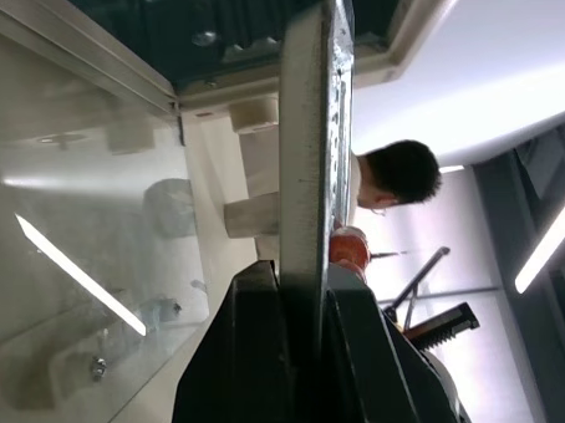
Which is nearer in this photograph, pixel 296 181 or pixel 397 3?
pixel 296 181

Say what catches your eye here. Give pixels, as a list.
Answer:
- person (393, 177)

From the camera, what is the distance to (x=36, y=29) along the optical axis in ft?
0.649

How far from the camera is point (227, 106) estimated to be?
377 mm

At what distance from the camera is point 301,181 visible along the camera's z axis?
70mm

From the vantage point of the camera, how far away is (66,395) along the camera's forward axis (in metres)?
0.193

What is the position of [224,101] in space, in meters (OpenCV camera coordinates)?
(-0.044, -0.082, 0.369)

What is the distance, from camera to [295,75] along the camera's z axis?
7.0 centimetres

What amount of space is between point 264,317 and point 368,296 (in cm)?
1.6

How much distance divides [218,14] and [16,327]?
0.249 m

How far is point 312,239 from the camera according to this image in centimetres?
7.0

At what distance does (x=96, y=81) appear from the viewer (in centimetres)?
24.9

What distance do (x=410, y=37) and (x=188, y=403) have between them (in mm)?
312

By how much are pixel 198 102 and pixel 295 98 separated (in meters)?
0.312

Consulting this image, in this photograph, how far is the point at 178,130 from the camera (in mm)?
376

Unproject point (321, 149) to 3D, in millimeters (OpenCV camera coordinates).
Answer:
(5, -8, 67)
